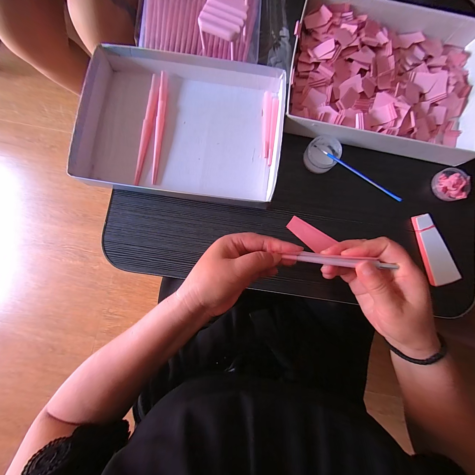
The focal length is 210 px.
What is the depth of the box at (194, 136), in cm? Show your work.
Edges: (77, 110), (281, 140)
Actual size across the line of sight ≈ 32.3 cm
Size in the image = √((281 - 77)² + (140 - 110)²) = 206 px
Distance from the camera = focal length · actual size / size in the image = 210 · 32.3 / 206 = 32.9 cm
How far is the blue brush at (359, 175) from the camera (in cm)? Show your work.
Edges: (314, 145), (401, 201)
Actual size across the line of sight ≈ 14.8 cm
Size in the image = √((401 - 314)² + (201 - 145)²) = 103 px
Distance from the camera = focal length · actual size / size in the image = 210 · 14.8 / 103 = 30.2 cm
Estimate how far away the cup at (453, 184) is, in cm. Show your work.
Edges: (430, 184), (470, 184)
Actual size across the line of sight ≈ 6.4 cm
Size in the image = 470 - 430 = 40 px
Distance from the camera = focal length · actual size / size in the image = 210 · 6.4 / 40 = 33.6 cm
